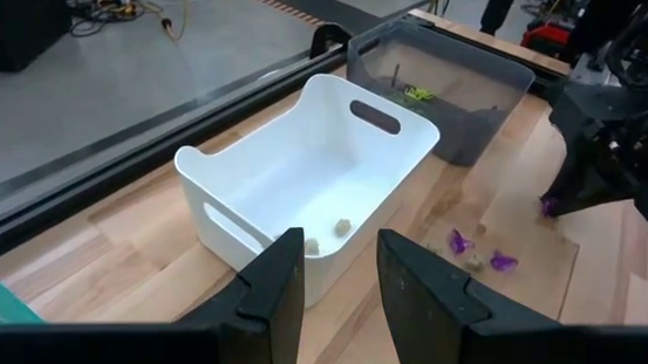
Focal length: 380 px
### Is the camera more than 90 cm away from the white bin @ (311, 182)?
no

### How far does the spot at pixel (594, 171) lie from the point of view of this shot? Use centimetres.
34.1 cm

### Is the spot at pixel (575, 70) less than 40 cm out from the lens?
no

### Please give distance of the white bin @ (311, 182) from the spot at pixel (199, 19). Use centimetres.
260.7 cm

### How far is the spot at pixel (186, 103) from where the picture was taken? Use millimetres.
1851 mm

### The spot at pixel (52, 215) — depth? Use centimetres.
29.3 cm

